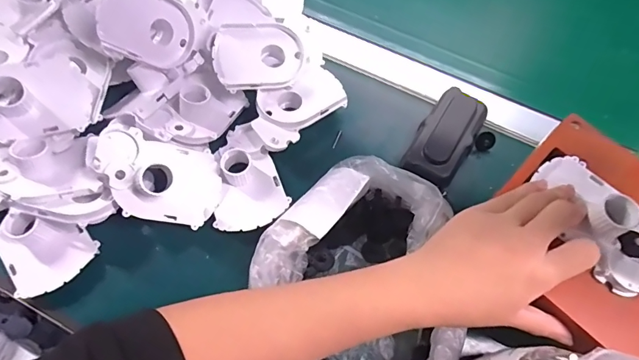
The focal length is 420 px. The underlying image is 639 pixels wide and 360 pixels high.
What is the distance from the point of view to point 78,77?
1.183 feet

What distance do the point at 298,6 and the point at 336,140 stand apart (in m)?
0.158

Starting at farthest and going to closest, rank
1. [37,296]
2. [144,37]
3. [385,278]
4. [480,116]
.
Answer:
[480,116], [144,37], [37,296], [385,278]

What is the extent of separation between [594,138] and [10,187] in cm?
47.7

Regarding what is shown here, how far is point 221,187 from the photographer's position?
38.1 cm

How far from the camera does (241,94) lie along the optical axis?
0.420m

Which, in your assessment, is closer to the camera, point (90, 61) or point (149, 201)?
point (149, 201)

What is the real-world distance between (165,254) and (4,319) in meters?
0.421

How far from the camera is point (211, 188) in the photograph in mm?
377

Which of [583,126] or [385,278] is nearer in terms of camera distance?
[385,278]

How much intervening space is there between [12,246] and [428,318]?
343 millimetres

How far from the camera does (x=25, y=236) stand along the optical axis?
35.1 cm

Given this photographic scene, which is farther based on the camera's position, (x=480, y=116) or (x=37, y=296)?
(x=480, y=116)

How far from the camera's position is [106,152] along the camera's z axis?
1.097 feet

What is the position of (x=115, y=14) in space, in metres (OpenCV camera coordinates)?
(-0.170, -0.137, 0.351)

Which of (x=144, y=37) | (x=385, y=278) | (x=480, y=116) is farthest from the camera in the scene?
(x=480, y=116)

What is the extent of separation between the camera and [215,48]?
399mm

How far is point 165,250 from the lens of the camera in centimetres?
37.1

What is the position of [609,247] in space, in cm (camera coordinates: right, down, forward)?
(20.7, 4.8, 30.1)

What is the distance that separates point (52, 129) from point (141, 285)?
0.153 metres

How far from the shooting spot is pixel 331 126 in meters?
0.424

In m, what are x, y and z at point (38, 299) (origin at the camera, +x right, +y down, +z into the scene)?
(-0.229, 0.098, 0.343)

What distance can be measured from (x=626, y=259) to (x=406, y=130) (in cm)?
21.2
